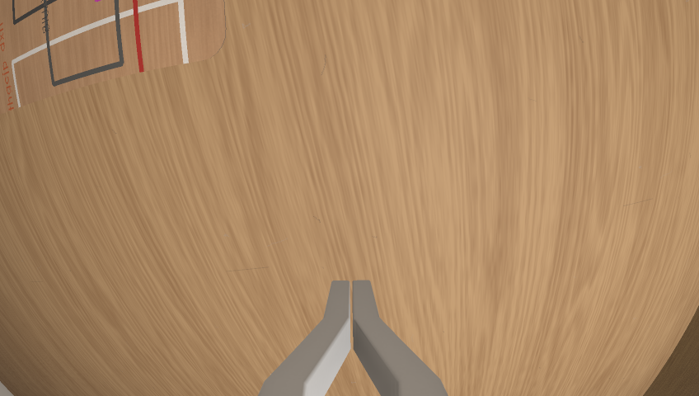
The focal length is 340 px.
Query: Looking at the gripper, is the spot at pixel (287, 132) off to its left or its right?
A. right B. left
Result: B.
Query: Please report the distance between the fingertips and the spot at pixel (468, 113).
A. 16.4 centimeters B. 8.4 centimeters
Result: B.
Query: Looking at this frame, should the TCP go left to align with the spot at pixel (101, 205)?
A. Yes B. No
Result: A.
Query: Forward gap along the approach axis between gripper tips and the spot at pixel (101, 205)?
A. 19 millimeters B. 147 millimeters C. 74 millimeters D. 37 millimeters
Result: D.
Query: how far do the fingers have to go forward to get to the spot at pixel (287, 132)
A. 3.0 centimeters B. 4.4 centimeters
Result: A.
